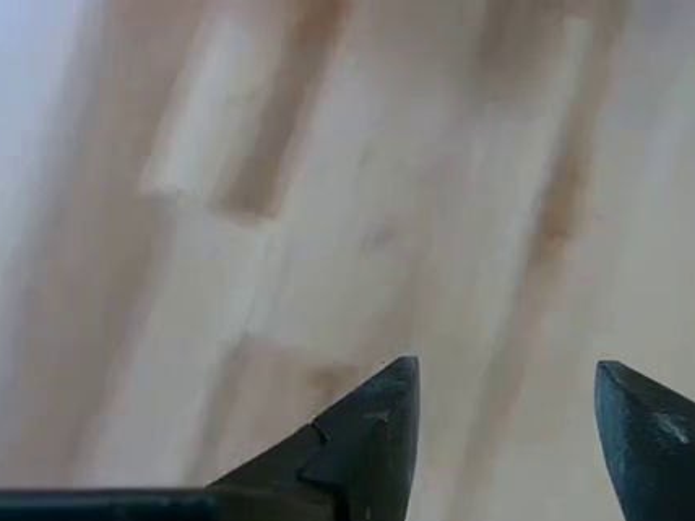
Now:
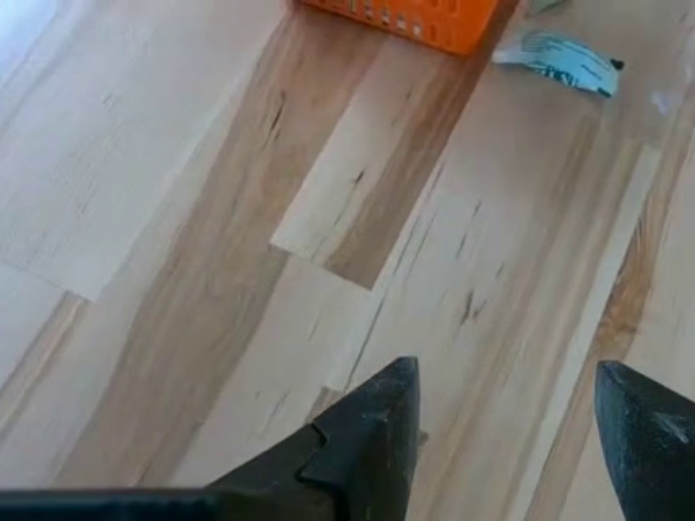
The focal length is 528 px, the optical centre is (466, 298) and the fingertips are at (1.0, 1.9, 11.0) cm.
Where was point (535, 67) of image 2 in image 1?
out of view
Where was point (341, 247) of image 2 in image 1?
[230, 178]
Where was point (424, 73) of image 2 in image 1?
out of view
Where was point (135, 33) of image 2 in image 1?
out of view
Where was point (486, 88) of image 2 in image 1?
out of view
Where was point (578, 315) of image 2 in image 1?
[506, 224]
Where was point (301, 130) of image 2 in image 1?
[160, 51]
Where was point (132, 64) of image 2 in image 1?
out of view
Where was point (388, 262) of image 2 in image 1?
[286, 188]
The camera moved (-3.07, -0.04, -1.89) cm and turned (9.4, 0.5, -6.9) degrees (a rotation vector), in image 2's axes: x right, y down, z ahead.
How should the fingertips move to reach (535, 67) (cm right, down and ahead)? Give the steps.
In image 1: out of view, so can't triangulate
Depth by eye ~ 23.0 cm
Right of the camera = (x - centre x) * depth / focal length = (535 - 466) * 23.0 / 528 = 3.0 cm
Down from the camera = (y - centre y) * depth / focal length = (67 - 298) * 23.0 / 528 = -10.1 cm
From the fingertips = (right, down, depth) - fingertips = (3.0, -10.1, 23.0) - (1.0, 1.9, 11.0) = (2.0, -12.0, 12.0) cm
Would closing now pinch that exact spot? no
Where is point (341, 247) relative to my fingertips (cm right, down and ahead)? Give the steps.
In image 1: (230, 178)
Lens distortion: small
Corrected for the turn = (230, 178) rotated by (-9.4, -0.5, 6.9) degrees = (242, 239)
Disparity in x = 242 - 341 = -99 px
Pixels from centre = 242 - 466 = -224 px
Depth = (focal length * move right - pixels from centre * move ahead) / disparity = (528 * (-3.07) - (-224) * (-1.89)) / (-99) = (-1620.96 - 423.36) / (-99) = -2044.32 / (-99) = 20.6 cm
Right of the camera = (x - centre x) * depth / focal length = (341 - 466) * 20.6 / 528 = -4.9 cm
Down from the camera = (y - centre y) * depth / focal length = (247 - 298) * 20.6 / 528 = -2.0 cm
From the fingertips = (right, down, depth) - fingertips = (-4.9, -2.0, 20.6) - (1.0, 1.9, 11.0) = (-5.9, -3.9, 9.6) cm
Would closing now pinch that exact spot? no
